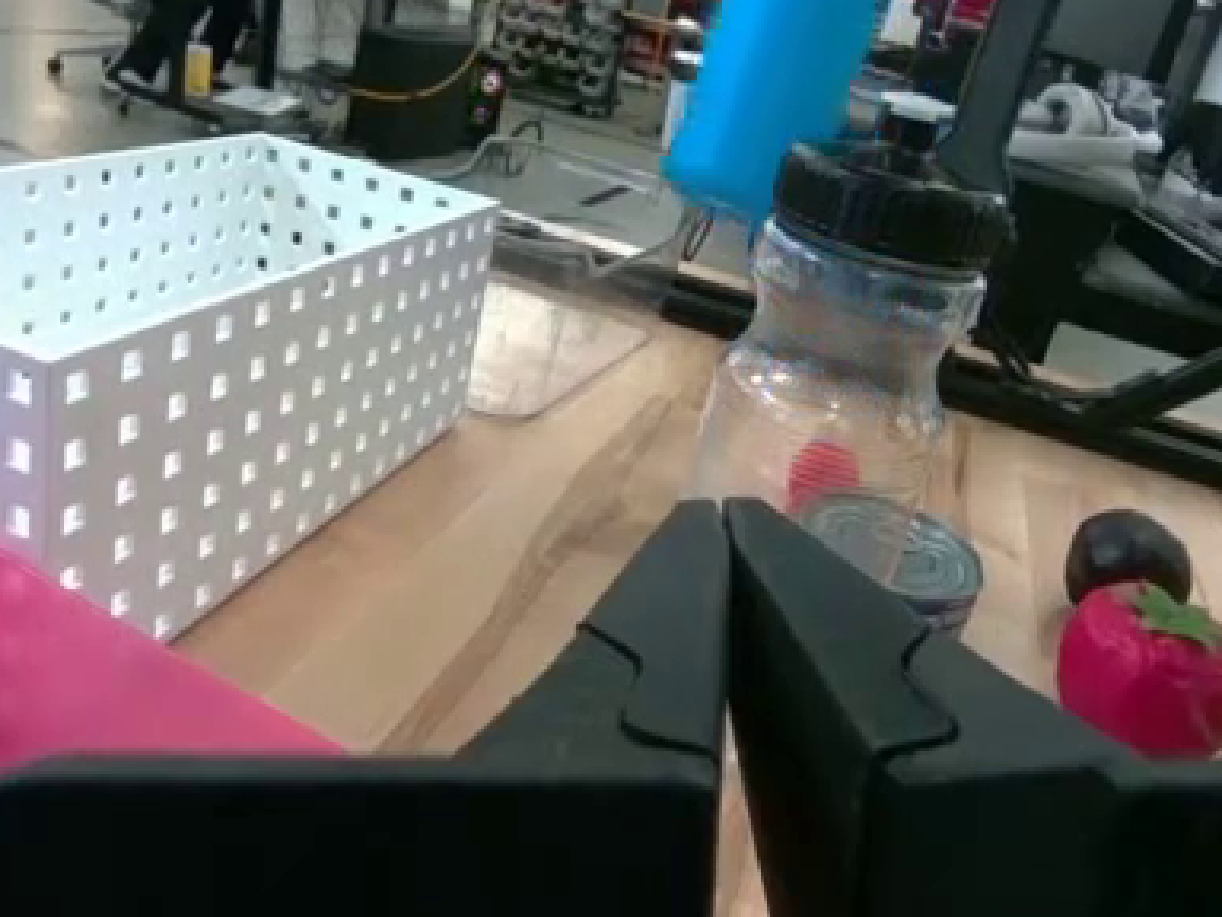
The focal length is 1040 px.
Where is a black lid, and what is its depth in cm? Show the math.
Position in the image: (863, 192)
Endpoints: (782, 174), (1011, 231)
Size in the image = sqrt((1011 - 782)**2 + (231 - 174)**2) = 236 px
Physical size ~ 6.7 cm
Distance from the camera = focal length * physical size / size in the image = 1040 * 6.7 / 236 = 29.5 cm
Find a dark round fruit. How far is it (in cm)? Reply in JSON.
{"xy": [1124, 549], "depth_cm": 47.8}
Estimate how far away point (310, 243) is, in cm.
54.8
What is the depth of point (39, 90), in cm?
404.1
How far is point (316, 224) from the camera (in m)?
0.544
